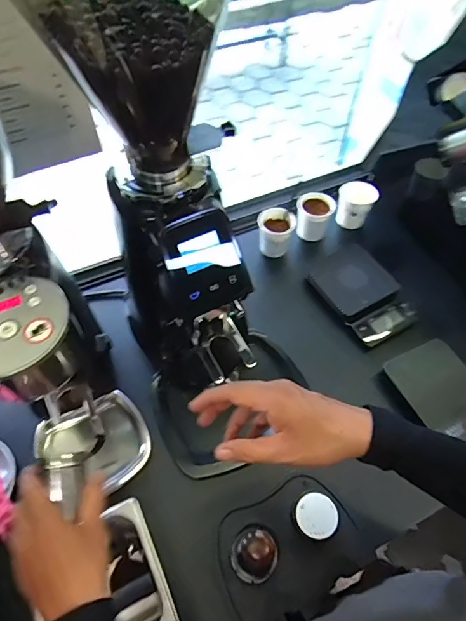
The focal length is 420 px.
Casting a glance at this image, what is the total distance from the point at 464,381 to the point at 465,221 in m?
0.30

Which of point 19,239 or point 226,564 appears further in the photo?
point 226,564

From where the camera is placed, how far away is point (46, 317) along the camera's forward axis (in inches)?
16.97

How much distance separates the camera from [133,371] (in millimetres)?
803

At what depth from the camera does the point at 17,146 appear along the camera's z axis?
0.58m

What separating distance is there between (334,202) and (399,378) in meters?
0.37

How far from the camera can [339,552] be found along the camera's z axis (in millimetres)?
571

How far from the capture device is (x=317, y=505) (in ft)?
1.85

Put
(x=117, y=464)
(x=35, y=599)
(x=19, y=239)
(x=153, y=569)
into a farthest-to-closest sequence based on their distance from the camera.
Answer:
1. (x=117, y=464)
2. (x=153, y=569)
3. (x=19, y=239)
4. (x=35, y=599)

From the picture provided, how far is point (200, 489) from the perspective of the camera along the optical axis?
1.992 ft

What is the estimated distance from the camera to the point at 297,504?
1.864 ft

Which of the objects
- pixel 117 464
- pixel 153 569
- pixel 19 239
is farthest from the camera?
pixel 117 464

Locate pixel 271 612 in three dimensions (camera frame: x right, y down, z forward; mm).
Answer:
(49, 381, 529)

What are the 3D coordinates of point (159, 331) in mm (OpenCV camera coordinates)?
(-116, 33, 656)

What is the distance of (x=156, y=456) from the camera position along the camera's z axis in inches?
24.97

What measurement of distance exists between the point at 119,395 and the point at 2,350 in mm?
284

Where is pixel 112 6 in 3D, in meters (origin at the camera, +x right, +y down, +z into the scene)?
(-0.104, -0.261, 0.359)

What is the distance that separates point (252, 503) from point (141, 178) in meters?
0.46

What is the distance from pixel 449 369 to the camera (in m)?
0.69

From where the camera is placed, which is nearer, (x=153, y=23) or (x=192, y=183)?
(x=153, y=23)

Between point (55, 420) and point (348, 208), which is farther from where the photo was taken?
point (348, 208)

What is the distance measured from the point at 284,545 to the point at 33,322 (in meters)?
0.43

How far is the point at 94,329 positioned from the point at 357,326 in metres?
0.46
